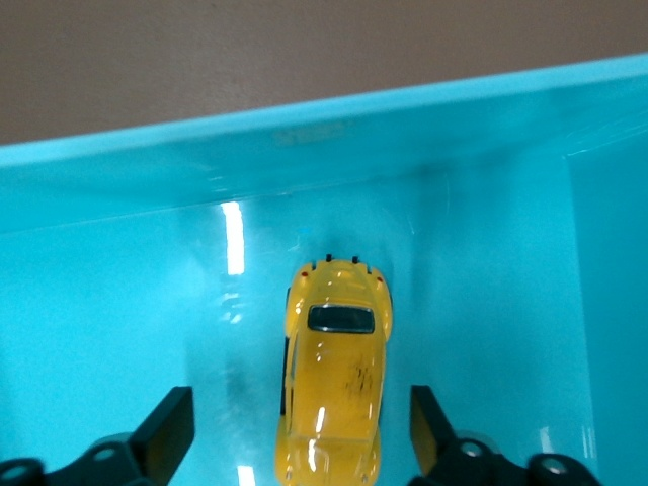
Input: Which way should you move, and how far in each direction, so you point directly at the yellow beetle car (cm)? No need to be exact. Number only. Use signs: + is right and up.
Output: 1, 2
